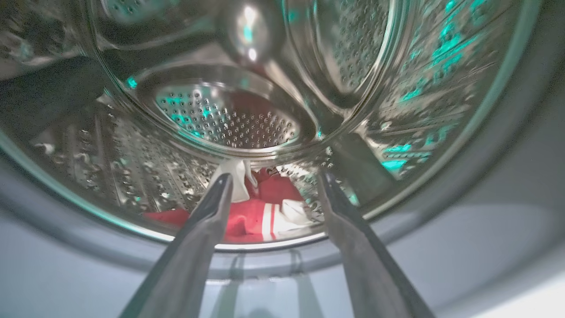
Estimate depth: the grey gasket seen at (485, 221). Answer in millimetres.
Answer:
About 108 mm.
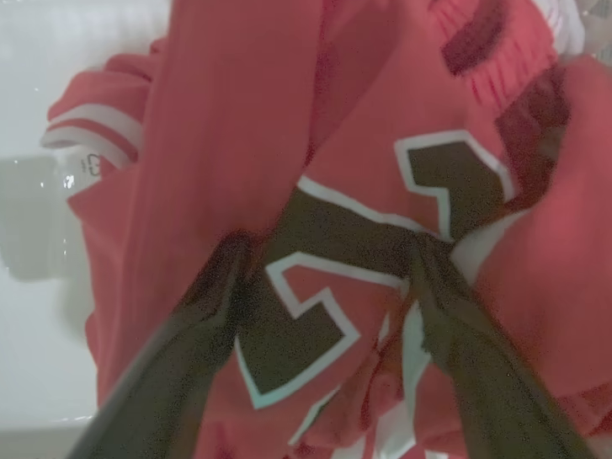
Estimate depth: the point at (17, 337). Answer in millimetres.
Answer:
About 195 mm.
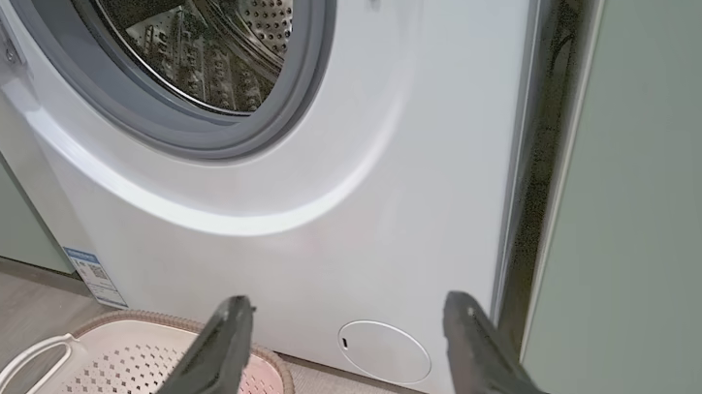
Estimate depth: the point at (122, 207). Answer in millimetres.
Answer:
About 558 mm.
